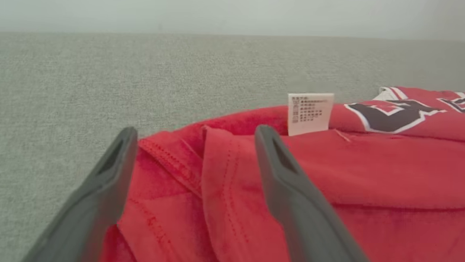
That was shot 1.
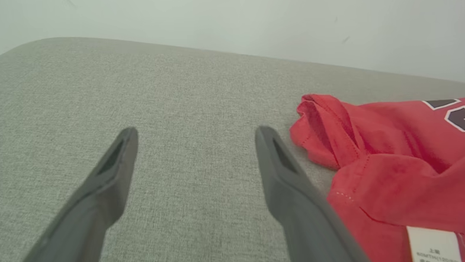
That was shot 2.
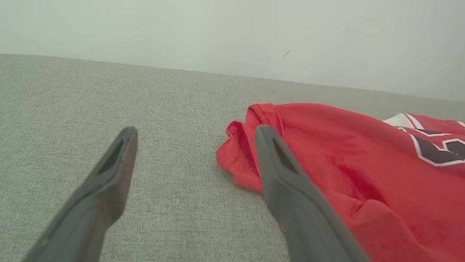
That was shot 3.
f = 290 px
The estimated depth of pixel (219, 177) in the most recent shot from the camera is 23.8 cm.
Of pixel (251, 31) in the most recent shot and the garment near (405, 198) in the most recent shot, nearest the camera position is the garment near (405, 198) in the most recent shot.
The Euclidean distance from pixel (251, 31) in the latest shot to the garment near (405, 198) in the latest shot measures 43.6 cm.
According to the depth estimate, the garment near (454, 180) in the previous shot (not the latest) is 20.2 cm from the camera.
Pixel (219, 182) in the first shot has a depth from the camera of 14.6 cm.
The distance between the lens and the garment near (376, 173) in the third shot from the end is 17.5 cm.
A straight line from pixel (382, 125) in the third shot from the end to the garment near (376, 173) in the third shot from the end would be 3.5 cm long.
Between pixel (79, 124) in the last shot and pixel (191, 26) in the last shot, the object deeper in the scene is pixel (191, 26) in the last shot.
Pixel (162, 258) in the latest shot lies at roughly 17.6 cm from the camera.
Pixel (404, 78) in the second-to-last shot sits 45.8 cm from the camera.
